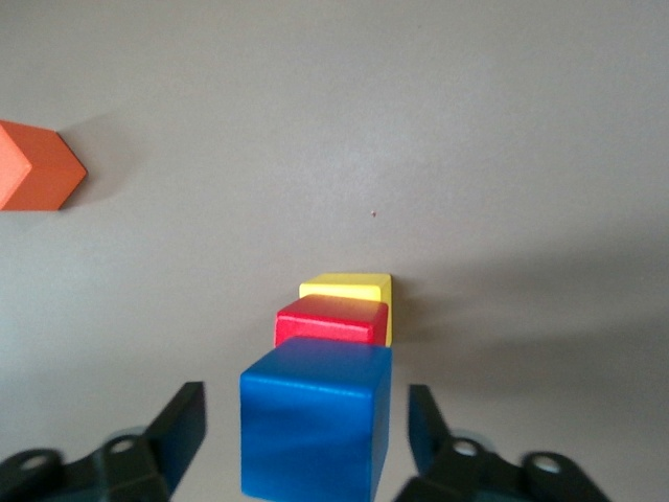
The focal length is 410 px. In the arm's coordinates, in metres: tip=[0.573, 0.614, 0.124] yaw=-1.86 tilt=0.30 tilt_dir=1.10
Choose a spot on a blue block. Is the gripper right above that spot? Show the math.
Blue block: pixel (317, 394)
Spot straight below the gripper: (310, 399)
Gap right in the image ≈ 0.011 m
Gap up in the image ≈ 0.013 m
Image right, in the arm's axes = (cos(yaw), sin(yaw)) = (cos(-1.86), sin(-1.86)) = (-0.285, -0.958)
Image up, in the arm's axes = (-sin(yaw), cos(yaw)) = (0.958, -0.285)
Move = gap right × image right + gap up × image up = 0.011 × (-0.285, -0.958) + 0.013 × (0.958, -0.285) = (0.009, -0.014) m
Target = tip + move = (0.573, 0.614) + (0.009, -0.014) = (0.582, 0.600) m
Distance to move = √(0.009² + (-0.014)²) = 0.017 m
Lined up (within 0.02 m)? 0.017 < 0.02, so yes
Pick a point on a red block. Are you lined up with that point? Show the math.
Red block: pixel (319, 316)
Spot straight below the gripper: (310, 399)
Gap right in the image ≈ -0.007 m (measured in the arm's xy plane; from this camera angle, the point appears right of the landing spot)
Gap up in the image ≈ 0.027 m
Image right, in the arm's axes = (cos(yaw), sin(yaw)) = (cos(-1.86), sin(-1.86)) = (-0.285, -0.958)
Image up, in the arm's axes = (-sin(yaw), cos(yaw)) = (0.958, -0.285)
Move = gap right × image right + gap up × image up = -0.007 × (-0.285, -0.958) + 0.027 × (0.958, -0.285) = (0.028, -0.001) m
Target = tip + move = (0.573, 0.614) + (0.028, -0.001) = (0.601, 0.613) m
Distance to move = √(0.028² + (-0.001)²) = 0.028 m
Lined up (within 0.02 m)? 0.028 ≥ 0.02, so no
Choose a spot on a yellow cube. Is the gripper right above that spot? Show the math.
Yellow cube: pixel (363, 287)
Spot straight below the gripper: (310, 399)
Gap right in the image ≈ 0.004 m
Gap up in the image ≈ 0.035 m
Image right, in the arm's axes = (cos(yaw), sin(yaw)) = (cos(-1.86), sin(-1.86)) = (-0.285, -0.958)
Image up, in the arm's axes = (-sin(yaw), cos(yaw)) = (0.958, -0.285)
Move = gap right × image right + gap up × image up = 0.004 × (-0.285, -0.958) + 0.035 × (0.958, -0.285) = (0.032, -0.014) m
Target = tip + move = (0.573, 0.614) + (0.032, -0.014) = (0.605, 0.600) m
Distance to move = √(0.032² + (-0.014)²) = 0.035 m
Lined up (within 0.02 m)? 0.035 ≥ 0.02, so no
